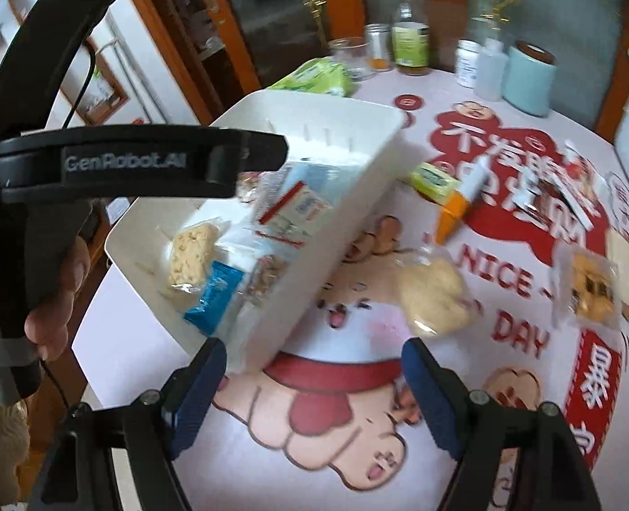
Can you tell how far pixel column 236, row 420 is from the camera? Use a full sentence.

The distance between the lens and pixel column 236, row 420 is 8.9 inches.

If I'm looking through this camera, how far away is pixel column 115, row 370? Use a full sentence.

The camera sees pixel column 115, row 370 at a depth of 11.0 inches.

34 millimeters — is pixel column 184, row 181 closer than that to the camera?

No

